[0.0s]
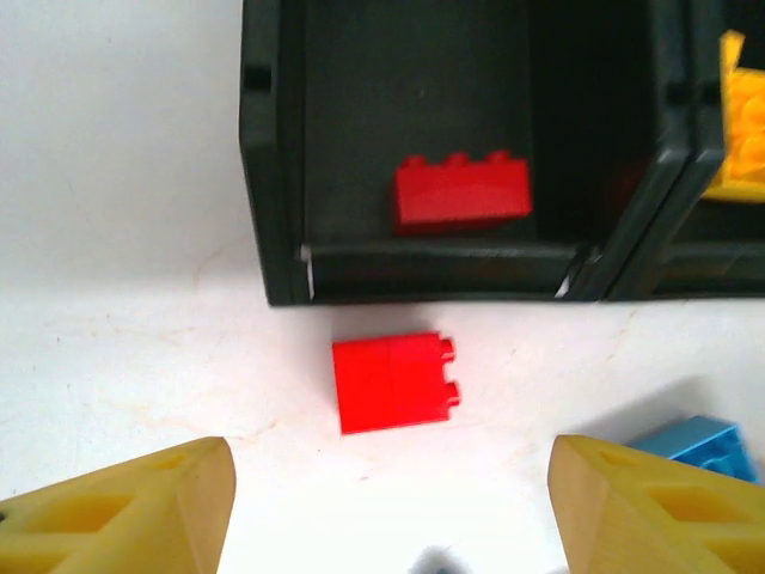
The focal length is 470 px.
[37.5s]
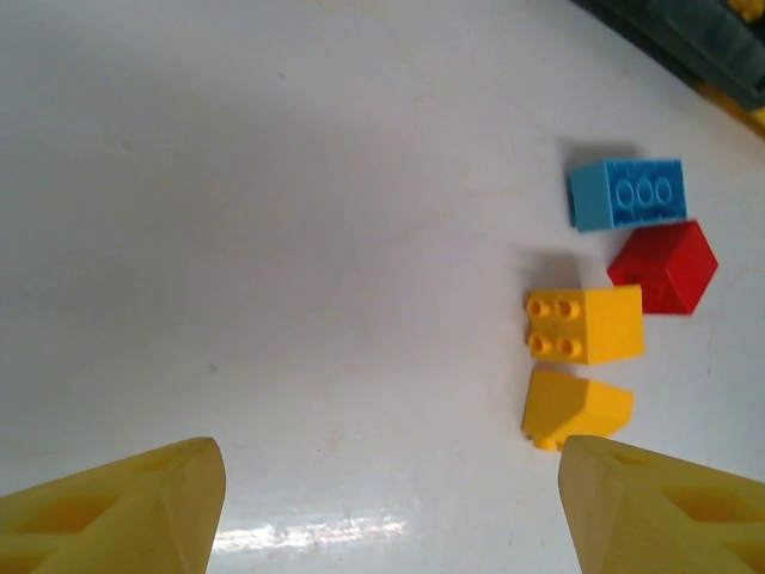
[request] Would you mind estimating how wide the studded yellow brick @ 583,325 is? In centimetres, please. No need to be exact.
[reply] Approx. 3 cm
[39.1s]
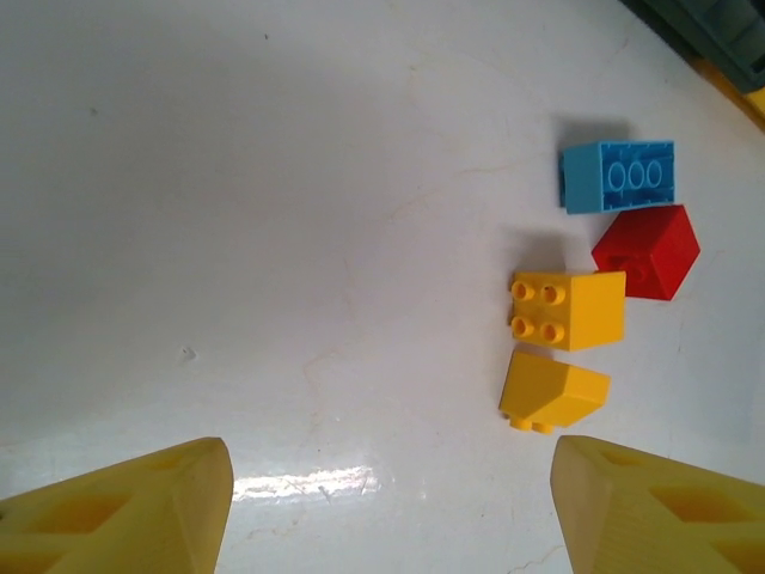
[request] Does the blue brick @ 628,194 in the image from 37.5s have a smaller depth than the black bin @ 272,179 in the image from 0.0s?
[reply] No
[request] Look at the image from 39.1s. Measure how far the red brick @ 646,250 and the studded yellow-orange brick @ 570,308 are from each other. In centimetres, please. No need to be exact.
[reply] Approx. 6 cm
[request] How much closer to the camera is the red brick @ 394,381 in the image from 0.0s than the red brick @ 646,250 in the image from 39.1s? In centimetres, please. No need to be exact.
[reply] 6 cm
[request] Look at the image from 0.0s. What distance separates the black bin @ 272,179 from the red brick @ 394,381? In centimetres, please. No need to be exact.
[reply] Approx. 8 cm
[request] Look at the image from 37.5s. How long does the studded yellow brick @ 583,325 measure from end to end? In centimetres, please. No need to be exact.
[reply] Approx. 5 cm
